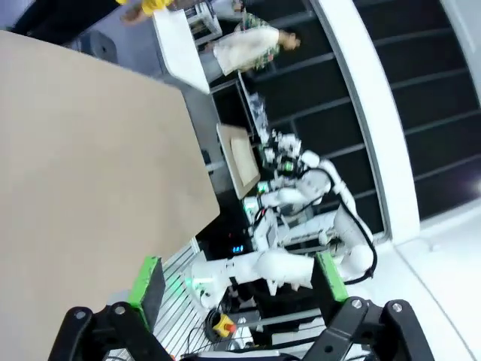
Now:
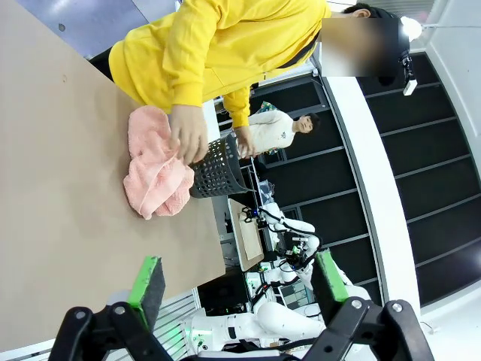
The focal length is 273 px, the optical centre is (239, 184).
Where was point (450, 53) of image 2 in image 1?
out of view
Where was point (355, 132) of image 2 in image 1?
[345, 41]
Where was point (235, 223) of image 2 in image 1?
[226, 150]
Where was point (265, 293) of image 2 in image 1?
[264, 216]
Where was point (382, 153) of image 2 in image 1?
[375, 63]
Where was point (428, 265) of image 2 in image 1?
[427, 180]
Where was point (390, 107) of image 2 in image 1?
[381, 14]
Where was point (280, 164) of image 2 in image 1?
[269, 76]
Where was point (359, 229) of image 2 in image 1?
[355, 139]
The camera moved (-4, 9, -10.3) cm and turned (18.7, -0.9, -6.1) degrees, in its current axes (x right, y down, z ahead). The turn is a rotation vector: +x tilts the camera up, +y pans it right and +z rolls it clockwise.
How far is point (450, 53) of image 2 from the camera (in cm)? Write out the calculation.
Match in image 1: out of view, so can't triangulate
Depth ~ 323.6 cm
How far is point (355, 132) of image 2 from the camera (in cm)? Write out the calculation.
Match in image 1: (345, 41)
Lens distortion: too large to triangulate
Depth ~ 411.4 cm
